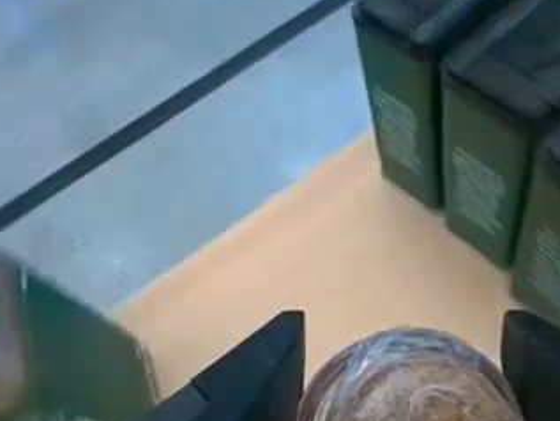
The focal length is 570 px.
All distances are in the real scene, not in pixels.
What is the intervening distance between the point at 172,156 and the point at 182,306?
1330mm

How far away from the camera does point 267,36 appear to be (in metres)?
1.645

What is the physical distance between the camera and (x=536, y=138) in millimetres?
124

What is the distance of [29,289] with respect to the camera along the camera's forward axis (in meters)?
0.149

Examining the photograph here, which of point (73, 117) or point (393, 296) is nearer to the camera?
point (393, 296)

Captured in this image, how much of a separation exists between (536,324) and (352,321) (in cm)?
10.6

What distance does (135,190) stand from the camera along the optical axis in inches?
58.69

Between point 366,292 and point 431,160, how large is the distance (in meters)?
0.053

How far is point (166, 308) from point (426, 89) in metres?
0.125

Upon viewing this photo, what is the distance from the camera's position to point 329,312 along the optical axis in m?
0.198

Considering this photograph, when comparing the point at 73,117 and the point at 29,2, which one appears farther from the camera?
the point at 29,2

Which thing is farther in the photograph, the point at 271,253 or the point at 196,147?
the point at 196,147

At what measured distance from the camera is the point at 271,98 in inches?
60.16

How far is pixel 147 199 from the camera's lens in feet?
4.814

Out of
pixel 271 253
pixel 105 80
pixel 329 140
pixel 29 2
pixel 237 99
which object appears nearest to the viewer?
pixel 271 253

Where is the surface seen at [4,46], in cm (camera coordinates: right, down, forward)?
(-85.5, -50.8, 191.9)

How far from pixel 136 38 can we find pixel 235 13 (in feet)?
1.005

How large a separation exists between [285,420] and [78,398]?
0.084 meters

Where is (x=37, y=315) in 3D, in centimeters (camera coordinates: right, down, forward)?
(-5.9, 2.6, 14.7)

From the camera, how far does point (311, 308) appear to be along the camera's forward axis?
20.1cm

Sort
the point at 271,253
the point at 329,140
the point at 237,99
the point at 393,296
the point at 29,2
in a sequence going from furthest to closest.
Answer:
the point at 29,2, the point at 237,99, the point at 329,140, the point at 271,253, the point at 393,296

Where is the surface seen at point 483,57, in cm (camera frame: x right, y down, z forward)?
(4.8, -3.6, 13.3)

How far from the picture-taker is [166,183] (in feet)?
4.836
